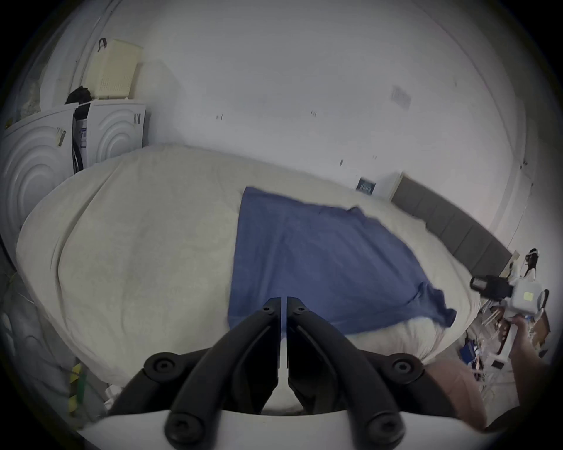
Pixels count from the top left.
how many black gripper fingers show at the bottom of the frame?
Two fingers
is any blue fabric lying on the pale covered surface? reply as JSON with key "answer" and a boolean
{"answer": true}
Compute the norm of the vector from the spot at (319, 259) to point (174, 219). (in inches)
Approximately 14.2 inches.
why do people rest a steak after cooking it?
Resting lets the juices settle so less runs out when you cut it.
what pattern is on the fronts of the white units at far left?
They have rounded, concentric ring shapes on them.
